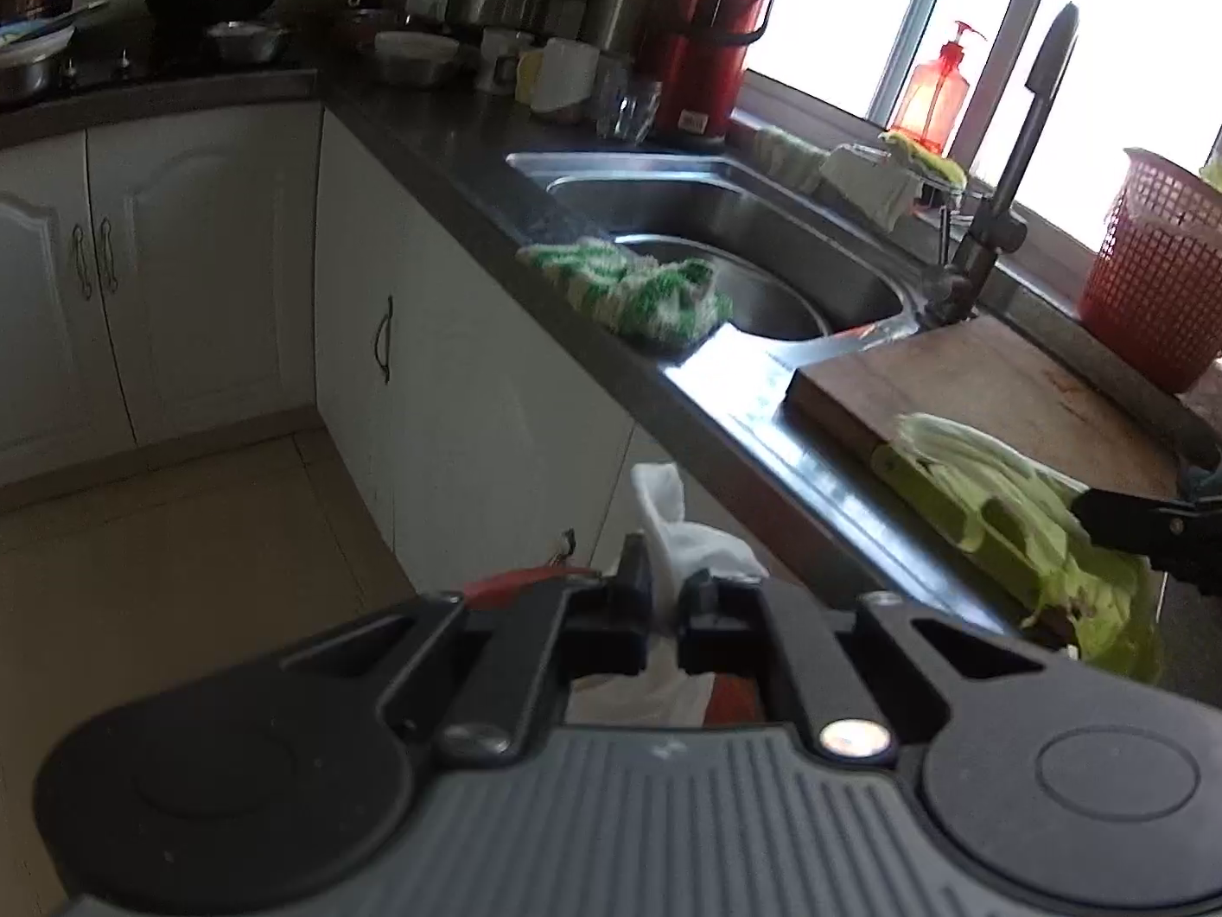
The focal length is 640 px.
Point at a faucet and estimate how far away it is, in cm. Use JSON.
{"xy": [996, 232], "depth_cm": 53.8}
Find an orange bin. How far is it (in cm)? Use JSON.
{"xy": [1182, 267], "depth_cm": 45.8}
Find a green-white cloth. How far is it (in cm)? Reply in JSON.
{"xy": [630, 295], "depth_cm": 35.6}
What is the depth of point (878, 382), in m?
0.377
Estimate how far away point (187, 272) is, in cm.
77.8
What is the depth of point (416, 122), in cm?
62.1
